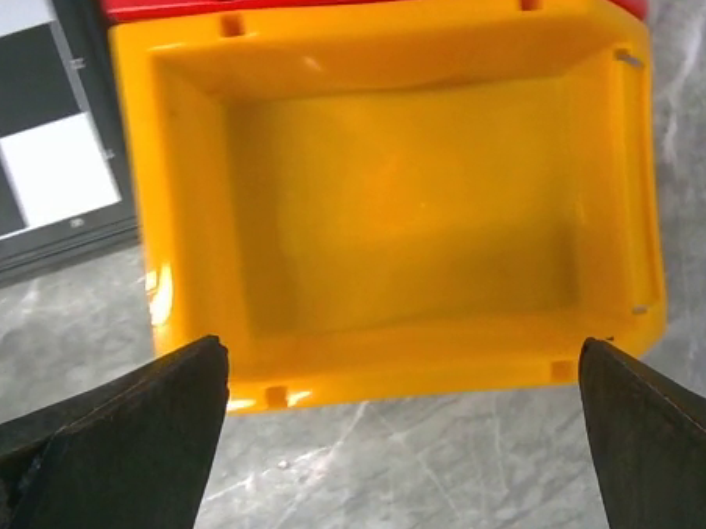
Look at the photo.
Suppose the chessboard near column 22, row 181 gets flicked horizontally so it leaves the picture as soon as possible. Does it go left or right? Answer: left
If the robot grabbed at the view's centre and missed the chessboard near column 22, row 181, which way should the next attempt move, right or left? Answer: left
